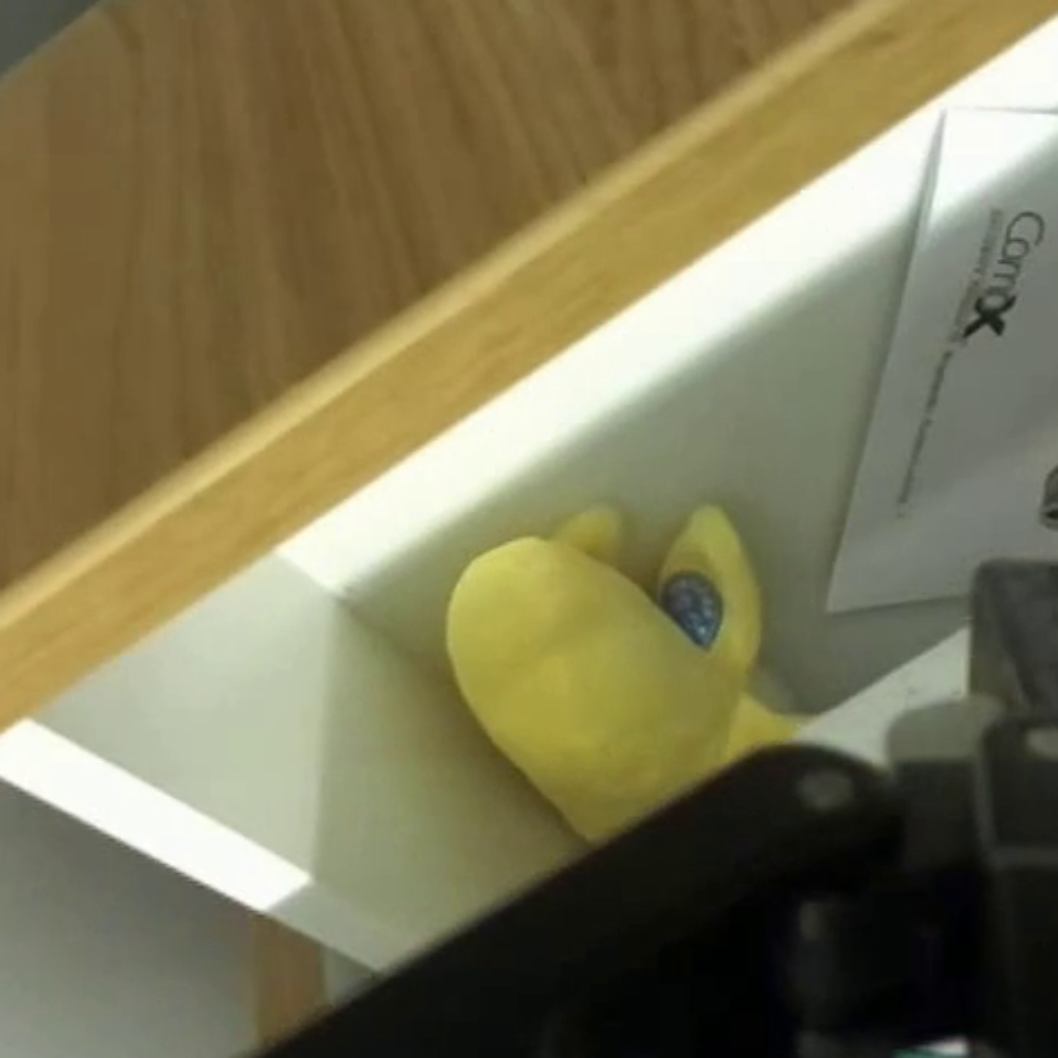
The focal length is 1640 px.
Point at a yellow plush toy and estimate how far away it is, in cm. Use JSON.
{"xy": [605, 667], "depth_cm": 36.0}
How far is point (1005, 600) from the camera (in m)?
0.156
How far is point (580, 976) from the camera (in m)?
0.100
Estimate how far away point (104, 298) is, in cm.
24.2
